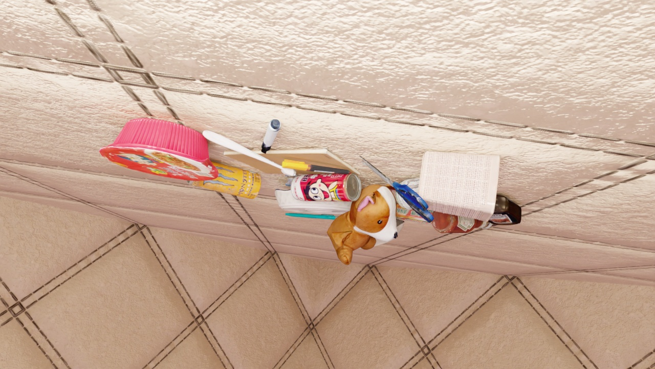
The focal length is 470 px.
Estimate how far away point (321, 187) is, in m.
0.876
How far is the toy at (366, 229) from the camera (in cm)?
94.3
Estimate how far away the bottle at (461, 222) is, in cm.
104.5
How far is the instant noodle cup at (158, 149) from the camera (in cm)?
79.3
